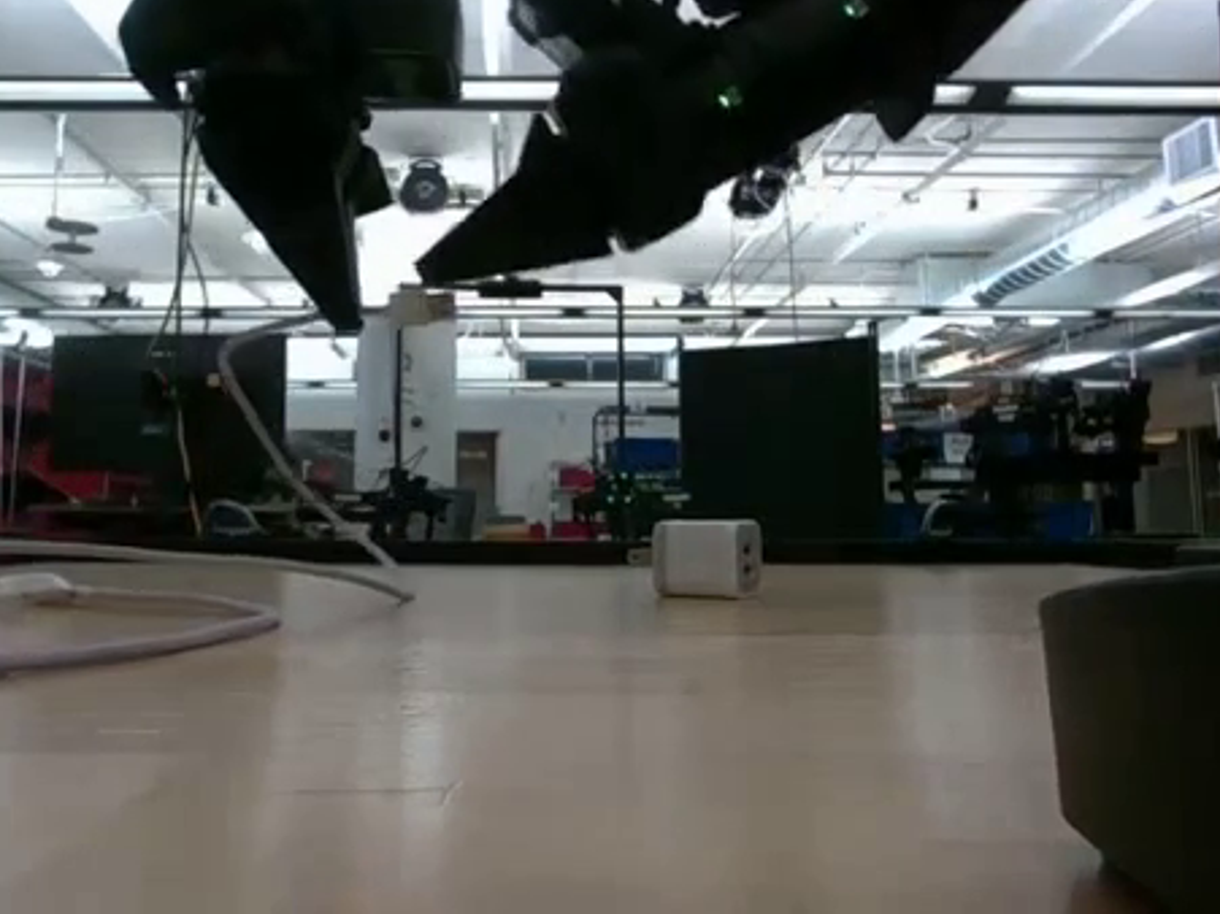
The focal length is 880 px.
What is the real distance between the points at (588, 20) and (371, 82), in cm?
10.5
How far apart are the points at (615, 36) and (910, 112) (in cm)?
12.2
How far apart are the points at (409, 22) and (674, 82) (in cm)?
10.7
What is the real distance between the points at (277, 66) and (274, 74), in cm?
0.7
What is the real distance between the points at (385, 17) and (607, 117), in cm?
12.7
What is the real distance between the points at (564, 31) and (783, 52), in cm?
8.4
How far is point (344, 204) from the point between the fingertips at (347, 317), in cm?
5.0
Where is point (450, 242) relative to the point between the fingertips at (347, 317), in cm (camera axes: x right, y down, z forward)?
4.3, -2.9, -1.0
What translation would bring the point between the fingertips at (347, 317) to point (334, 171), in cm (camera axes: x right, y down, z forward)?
-0.2, -5.5, -1.7
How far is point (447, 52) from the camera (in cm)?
35.0
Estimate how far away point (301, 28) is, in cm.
28.1
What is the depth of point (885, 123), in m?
0.372
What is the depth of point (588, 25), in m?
0.332
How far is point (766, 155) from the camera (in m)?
0.347
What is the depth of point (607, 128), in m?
0.275
